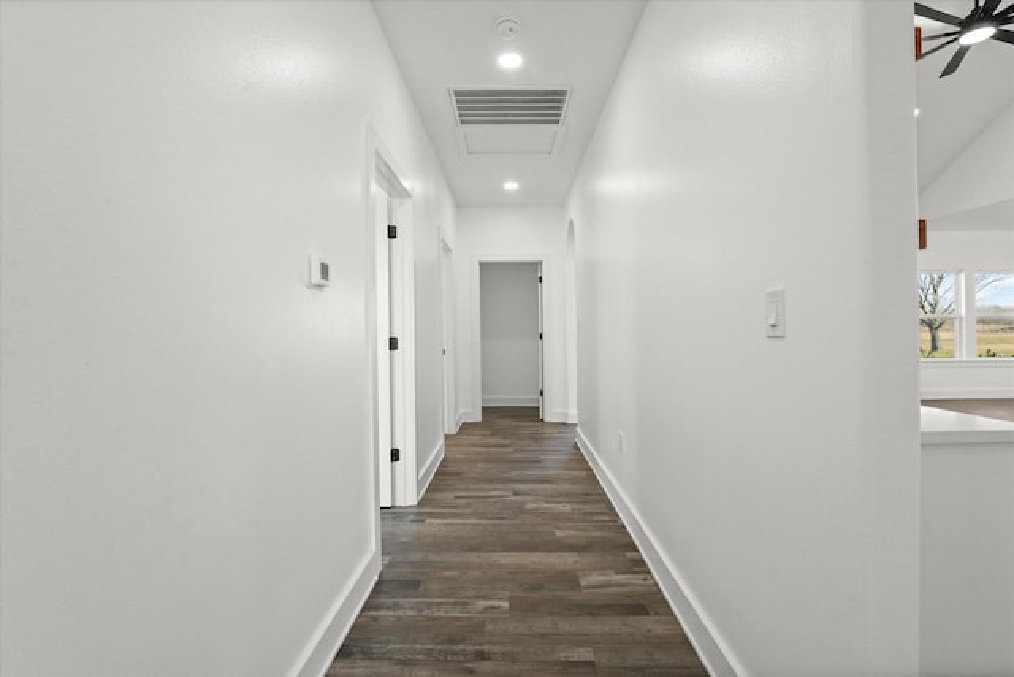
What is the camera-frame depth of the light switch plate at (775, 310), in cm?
126.5
